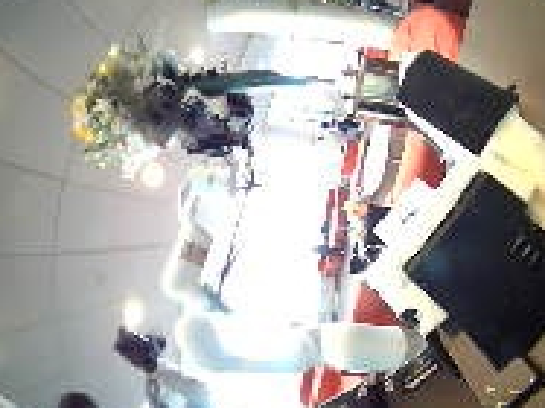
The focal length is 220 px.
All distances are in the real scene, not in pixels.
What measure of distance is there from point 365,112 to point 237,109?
23.7 cm

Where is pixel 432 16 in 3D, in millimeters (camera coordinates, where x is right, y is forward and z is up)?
(1101, 965, 1362)

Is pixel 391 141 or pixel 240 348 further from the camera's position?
pixel 391 141

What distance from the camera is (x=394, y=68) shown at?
0.783ft

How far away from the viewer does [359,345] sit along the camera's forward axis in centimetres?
34.9

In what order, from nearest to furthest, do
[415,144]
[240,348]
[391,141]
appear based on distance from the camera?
1. [240,348]
2. [415,144]
3. [391,141]

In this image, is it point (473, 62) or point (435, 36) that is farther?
point (435, 36)

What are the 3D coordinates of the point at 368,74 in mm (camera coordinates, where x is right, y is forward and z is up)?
(127, 252, 178)

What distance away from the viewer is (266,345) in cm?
37.8

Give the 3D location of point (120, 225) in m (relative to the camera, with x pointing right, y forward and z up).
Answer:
(-1.543, 2.040, -0.238)

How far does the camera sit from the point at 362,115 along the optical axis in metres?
0.297

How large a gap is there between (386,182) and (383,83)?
6.188ft

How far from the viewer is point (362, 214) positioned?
1.139 metres

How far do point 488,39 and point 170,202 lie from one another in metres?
3.054

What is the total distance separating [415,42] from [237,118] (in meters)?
1.942

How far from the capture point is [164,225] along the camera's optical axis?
8.754 ft

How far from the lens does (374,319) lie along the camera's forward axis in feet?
4.699

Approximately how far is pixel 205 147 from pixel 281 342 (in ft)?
1.305

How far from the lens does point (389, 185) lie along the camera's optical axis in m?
1.899

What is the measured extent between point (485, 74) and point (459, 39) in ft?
3.243

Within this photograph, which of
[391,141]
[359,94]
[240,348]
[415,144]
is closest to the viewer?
[359,94]

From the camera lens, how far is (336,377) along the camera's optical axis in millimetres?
2094
